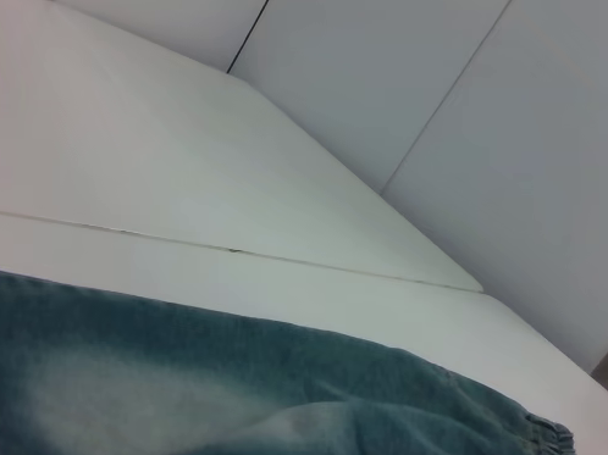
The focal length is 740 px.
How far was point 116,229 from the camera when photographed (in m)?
0.513

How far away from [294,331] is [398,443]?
107mm

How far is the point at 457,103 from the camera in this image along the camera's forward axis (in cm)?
106.3

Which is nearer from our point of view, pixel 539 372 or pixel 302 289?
pixel 302 289

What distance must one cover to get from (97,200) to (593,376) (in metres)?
0.674

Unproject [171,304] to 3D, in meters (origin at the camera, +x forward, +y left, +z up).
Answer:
(0.435, 0.078, -0.045)

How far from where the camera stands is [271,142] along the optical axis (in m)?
1.014

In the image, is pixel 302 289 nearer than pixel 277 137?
Yes

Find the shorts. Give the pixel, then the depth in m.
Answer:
[200,420], 0.366 m

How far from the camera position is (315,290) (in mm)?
618

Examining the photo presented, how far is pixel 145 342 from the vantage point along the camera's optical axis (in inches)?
15.65

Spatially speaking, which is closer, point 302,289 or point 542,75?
point 302,289

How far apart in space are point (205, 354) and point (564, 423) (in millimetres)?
389

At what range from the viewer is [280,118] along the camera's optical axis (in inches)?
47.14

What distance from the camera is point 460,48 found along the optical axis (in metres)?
1.066

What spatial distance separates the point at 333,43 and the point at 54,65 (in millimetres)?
543

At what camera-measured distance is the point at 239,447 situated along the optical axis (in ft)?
1.141

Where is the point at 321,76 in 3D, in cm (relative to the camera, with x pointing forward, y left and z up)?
(120.9, -2.9, 24.6)
